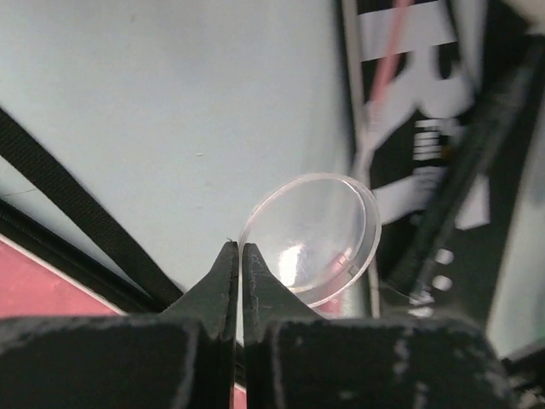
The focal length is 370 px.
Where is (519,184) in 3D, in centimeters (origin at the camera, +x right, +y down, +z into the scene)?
(20.8, -1.7, 32.2)

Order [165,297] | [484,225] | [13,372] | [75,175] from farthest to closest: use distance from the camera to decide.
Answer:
1. [484,225]
2. [165,297]
3. [75,175]
4. [13,372]

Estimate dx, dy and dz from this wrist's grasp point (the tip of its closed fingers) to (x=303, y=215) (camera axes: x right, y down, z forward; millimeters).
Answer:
(27, -13, 27)

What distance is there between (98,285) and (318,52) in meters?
0.200

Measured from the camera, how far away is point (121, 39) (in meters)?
0.190

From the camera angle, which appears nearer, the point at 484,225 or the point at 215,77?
the point at 215,77

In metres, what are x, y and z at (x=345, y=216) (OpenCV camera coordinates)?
(0.034, 0.006, 0.176)

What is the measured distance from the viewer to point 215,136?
0.227 m

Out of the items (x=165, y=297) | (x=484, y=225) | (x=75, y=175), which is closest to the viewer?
(x=75, y=175)

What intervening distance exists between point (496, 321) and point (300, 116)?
0.336 meters

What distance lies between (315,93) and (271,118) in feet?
0.114

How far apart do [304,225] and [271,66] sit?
110 millimetres

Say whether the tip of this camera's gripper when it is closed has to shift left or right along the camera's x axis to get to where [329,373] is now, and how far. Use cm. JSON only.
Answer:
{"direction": "right", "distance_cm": 1.8}

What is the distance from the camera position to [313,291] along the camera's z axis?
0.172 metres

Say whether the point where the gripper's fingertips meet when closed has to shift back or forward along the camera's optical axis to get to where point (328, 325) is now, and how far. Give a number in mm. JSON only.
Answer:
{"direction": "back", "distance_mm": 115}

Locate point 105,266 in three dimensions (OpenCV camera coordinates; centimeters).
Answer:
(-10.4, 3.8, 21.9)

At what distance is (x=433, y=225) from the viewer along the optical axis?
281 millimetres

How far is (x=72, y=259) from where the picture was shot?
204 millimetres

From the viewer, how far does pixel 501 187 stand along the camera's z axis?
31.4 centimetres

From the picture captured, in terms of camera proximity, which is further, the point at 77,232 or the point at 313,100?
the point at 313,100

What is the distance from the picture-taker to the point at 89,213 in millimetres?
208

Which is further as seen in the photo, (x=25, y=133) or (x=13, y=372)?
(x=25, y=133)

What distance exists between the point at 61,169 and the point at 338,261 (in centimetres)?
15.7

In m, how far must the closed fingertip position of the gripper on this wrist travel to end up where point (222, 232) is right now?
0.102

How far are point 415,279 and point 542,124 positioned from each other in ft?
0.617

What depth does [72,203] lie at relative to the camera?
20.3cm

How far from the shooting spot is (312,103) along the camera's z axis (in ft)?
0.806
